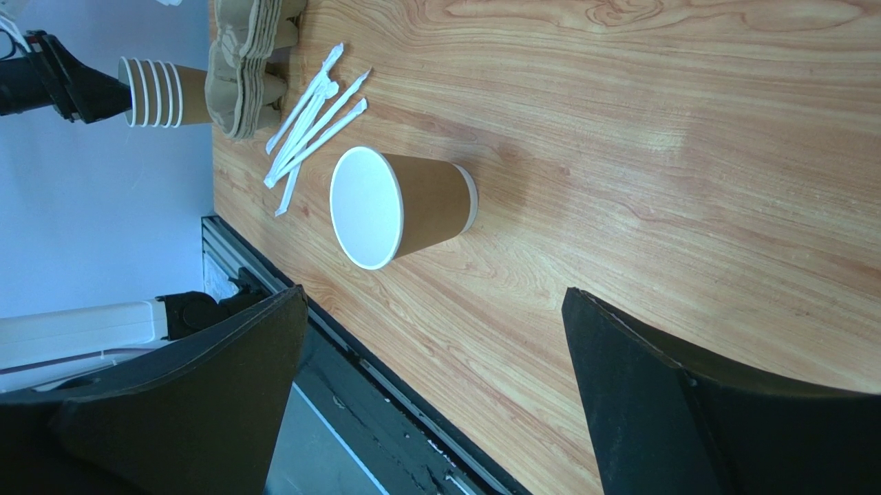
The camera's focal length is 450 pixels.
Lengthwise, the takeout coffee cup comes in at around 113 millimetres.
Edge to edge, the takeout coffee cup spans 76 millimetres.
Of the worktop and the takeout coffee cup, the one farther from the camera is the takeout coffee cup.
